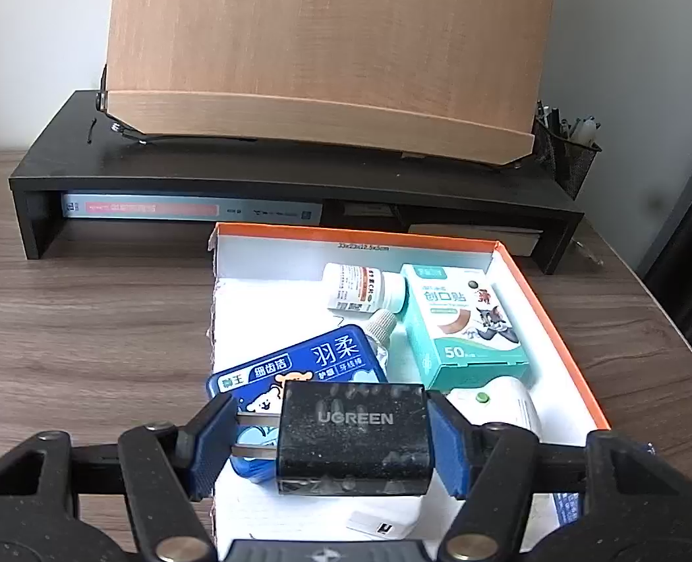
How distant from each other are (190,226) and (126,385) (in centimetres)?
17.6

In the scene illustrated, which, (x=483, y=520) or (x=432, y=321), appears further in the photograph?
(x=432, y=321)

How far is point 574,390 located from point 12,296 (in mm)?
402

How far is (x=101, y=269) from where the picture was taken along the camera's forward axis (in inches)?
13.65

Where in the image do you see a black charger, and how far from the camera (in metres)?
[353, 437], 0.130 metres

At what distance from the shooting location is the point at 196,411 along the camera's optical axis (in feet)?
0.90

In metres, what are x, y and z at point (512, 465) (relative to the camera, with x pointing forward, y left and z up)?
(0.083, -0.031, -0.034)

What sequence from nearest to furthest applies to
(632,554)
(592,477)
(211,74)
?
(632,554) → (592,477) → (211,74)

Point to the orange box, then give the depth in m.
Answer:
(559,344), 0.310 m

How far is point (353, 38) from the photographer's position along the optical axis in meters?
0.37

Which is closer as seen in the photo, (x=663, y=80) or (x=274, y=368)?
(x=274, y=368)

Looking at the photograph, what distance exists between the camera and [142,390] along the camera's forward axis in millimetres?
274

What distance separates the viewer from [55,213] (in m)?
0.36

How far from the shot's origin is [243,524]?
0.22 meters

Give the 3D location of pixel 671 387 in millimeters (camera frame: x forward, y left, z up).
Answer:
(373, -302, -96)

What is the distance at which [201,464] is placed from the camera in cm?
9.9

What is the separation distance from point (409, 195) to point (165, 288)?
19.8 cm

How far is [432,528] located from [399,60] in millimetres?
353

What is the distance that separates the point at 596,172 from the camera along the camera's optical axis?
678 millimetres
